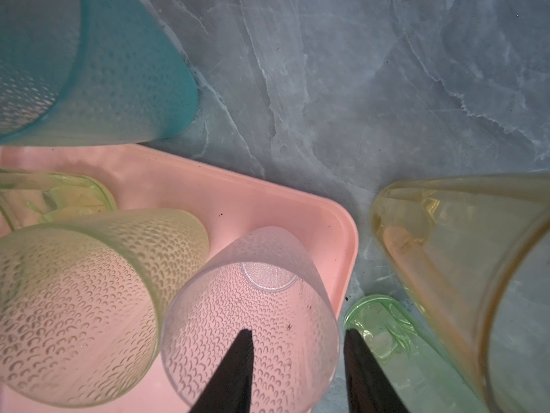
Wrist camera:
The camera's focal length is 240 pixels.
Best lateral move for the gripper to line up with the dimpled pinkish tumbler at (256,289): left.
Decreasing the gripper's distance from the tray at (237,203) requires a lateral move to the left.
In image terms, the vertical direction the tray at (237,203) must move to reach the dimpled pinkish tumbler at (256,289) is down.
